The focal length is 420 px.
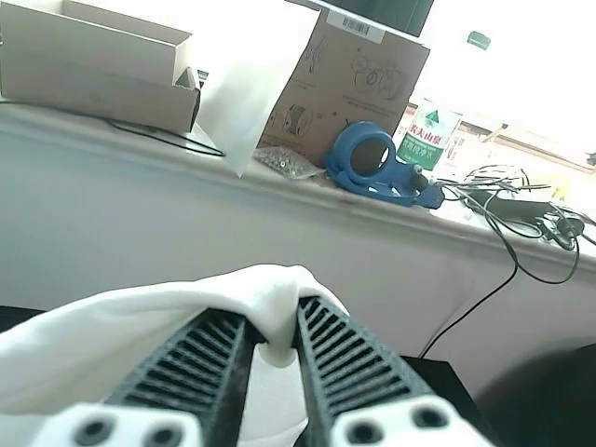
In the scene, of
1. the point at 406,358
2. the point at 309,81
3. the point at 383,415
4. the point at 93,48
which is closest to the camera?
the point at 383,415

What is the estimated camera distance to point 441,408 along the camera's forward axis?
7.8 cm

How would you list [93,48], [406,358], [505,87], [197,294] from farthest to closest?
1. [505,87]
2. [406,358]
3. [93,48]
4. [197,294]

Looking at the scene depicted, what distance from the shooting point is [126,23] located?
1.960 feet

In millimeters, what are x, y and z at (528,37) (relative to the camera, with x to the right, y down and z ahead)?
(532, -407, 960)

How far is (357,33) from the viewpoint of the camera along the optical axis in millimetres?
525

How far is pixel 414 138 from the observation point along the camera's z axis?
0.633m

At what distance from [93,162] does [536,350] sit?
2.429ft

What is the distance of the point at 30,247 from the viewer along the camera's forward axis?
0.508 metres

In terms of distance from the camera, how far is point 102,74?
0.442 metres

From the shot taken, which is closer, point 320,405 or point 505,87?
point 320,405

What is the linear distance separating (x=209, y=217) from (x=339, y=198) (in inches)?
6.47

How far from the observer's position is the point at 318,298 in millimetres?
124

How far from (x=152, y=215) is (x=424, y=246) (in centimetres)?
36.5

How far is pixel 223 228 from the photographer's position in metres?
0.535

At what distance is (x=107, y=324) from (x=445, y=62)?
631mm

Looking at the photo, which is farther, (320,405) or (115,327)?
(115,327)

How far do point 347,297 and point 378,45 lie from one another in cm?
34.6

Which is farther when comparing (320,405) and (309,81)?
(309,81)

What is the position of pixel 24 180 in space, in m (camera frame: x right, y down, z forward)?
(-0.297, -0.041, 0.469)

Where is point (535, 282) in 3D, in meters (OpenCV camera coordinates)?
(0.368, 0.099, 0.649)

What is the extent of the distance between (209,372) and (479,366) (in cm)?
74.9

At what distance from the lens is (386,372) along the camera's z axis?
0.293ft
